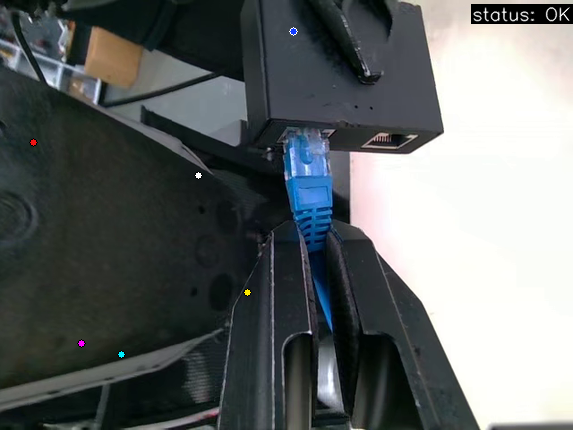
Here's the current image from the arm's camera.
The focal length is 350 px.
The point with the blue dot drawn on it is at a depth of 9 cm.
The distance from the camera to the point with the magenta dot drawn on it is 20 cm.
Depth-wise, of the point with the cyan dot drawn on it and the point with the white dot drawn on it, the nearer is the point with the cyan dot drawn on it.
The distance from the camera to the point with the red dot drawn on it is 20 cm.
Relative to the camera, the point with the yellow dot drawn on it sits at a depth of 7 cm.
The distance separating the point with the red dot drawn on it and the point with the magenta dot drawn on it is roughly 12 cm.
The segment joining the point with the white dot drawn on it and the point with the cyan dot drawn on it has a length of 14 cm.
